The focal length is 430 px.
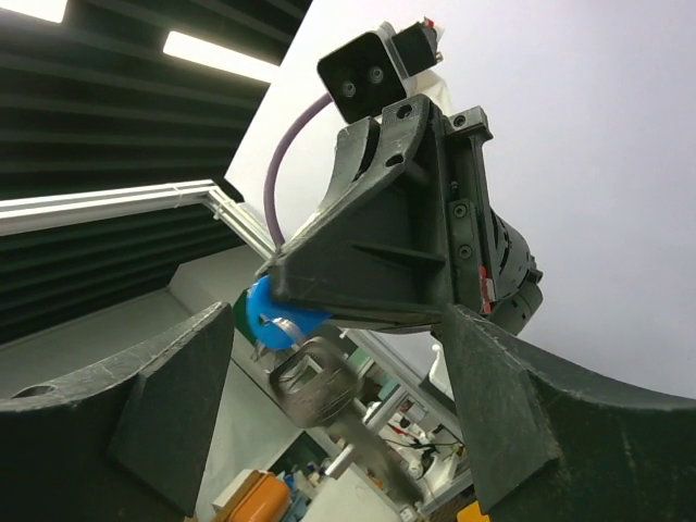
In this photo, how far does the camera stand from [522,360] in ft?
0.305

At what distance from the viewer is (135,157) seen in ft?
9.253

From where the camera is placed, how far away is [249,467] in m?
2.911

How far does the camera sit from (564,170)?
585mm

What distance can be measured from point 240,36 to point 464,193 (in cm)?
274.6

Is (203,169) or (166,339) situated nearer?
(166,339)

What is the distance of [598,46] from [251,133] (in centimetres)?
56.3

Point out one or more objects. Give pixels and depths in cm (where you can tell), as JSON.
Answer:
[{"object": "thin metal ring", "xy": [286, 323]}, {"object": "blue tag", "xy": [264, 317], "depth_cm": 12.3}, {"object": "silver-grey key", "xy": [312, 377]}]

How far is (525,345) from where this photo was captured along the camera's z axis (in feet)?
0.340

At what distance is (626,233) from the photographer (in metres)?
0.574

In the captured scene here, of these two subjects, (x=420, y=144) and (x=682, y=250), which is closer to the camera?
(x=420, y=144)

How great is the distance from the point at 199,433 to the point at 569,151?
1.992 feet

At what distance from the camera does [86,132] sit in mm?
2403

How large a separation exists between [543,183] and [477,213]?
0.476 m

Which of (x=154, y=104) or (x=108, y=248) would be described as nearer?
(x=154, y=104)

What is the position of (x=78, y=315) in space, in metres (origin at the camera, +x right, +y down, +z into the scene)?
(-2.313, 0.489, 3.676)

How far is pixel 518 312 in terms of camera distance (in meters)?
0.294

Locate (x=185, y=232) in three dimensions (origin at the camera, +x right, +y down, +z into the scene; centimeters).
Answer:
(-150.1, -25.6, 400.1)
